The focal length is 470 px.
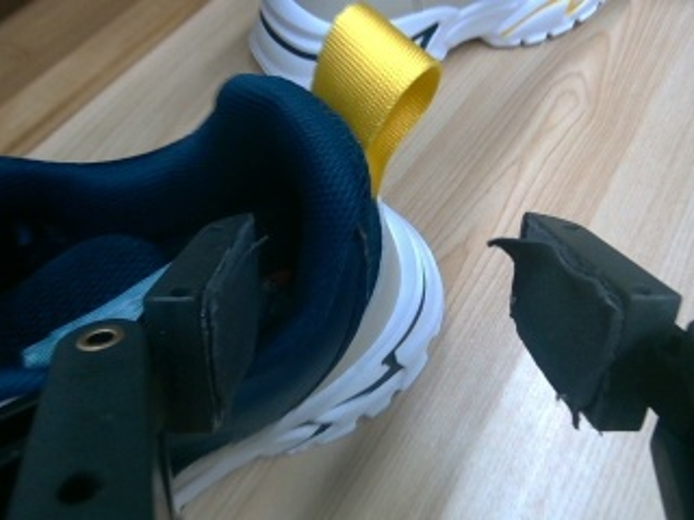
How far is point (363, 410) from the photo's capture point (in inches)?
6.11

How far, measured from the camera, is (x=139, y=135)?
21.9 centimetres

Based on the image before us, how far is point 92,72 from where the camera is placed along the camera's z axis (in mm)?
234

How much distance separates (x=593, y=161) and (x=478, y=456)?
139 mm

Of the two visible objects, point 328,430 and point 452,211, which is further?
point 452,211

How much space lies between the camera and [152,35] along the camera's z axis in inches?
9.71

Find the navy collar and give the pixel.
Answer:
[298,163]

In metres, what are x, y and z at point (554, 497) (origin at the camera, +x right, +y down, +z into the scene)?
(0.067, 0.076, 0.149)

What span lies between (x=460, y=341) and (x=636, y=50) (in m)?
0.189

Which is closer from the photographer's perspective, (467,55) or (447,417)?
(447,417)

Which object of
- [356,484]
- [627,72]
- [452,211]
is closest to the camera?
[356,484]

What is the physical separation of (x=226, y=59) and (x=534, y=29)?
0.515 feet

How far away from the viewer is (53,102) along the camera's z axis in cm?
22.6

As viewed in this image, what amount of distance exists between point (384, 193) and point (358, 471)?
0.110 meters

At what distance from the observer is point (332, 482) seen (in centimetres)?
15.2

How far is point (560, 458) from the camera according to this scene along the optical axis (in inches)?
6.07

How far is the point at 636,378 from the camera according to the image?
0.076m

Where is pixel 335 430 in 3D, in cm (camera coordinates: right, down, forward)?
(-0.4, 5.6, 15.4)
